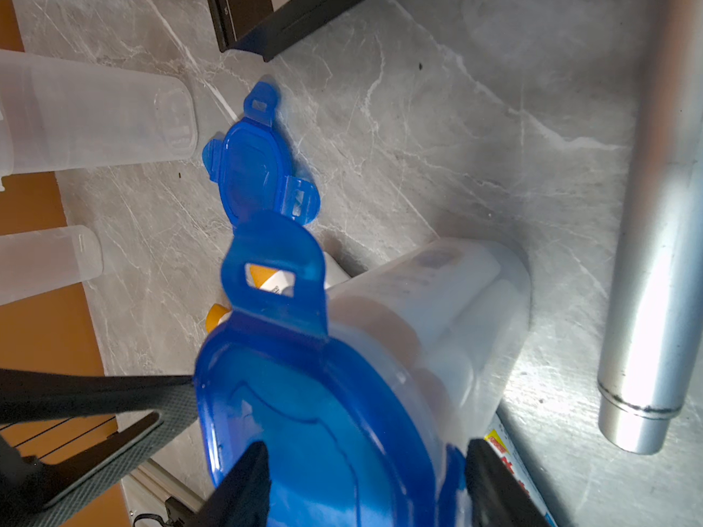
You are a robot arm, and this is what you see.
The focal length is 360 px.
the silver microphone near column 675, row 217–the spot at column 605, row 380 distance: 7.1cm.
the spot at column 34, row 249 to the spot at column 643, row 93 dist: 60.6cm.
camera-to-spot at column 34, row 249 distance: 46.9cm.
